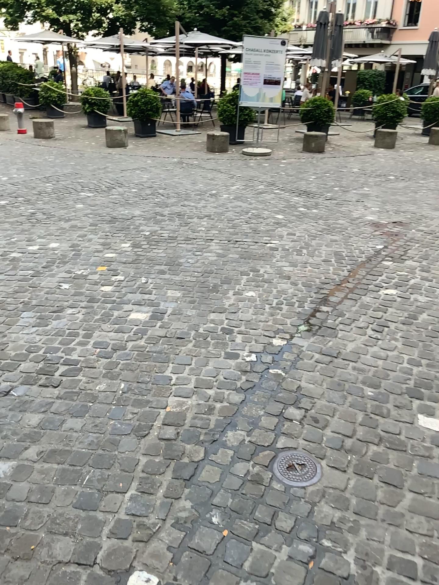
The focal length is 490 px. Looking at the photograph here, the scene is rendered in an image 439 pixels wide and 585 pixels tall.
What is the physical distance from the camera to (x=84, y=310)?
3.40 metres

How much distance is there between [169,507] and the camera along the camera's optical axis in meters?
1.82

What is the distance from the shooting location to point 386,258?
448 cm

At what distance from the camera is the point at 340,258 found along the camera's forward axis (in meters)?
4.48

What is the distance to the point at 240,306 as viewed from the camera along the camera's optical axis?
3.52 metres

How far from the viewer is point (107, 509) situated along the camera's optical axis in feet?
5.90

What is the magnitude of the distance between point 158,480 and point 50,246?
129 inches

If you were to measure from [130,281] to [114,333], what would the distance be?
0.90 meters

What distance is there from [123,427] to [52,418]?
348mm

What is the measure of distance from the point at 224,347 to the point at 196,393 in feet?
1.63

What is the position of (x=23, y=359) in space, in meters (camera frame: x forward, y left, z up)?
(2.81, 1.13, -0.42)

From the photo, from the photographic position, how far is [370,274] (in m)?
4.15

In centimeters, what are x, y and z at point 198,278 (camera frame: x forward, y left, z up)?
(399, 16, 6)

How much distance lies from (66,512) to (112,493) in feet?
0.57

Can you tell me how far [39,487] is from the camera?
1.88 m

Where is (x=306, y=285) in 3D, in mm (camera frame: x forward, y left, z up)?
(3916, -706, 4)

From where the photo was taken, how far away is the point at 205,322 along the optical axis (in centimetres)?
327
